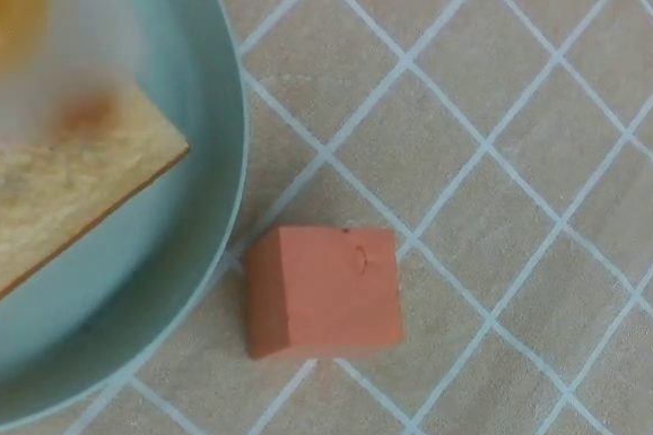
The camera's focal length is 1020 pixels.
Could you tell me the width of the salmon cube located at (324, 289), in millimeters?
45 millimeters or so.

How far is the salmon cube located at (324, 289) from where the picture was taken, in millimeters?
289 millimeters.

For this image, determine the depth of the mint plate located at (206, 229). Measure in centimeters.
Roughly 30 centimeters.

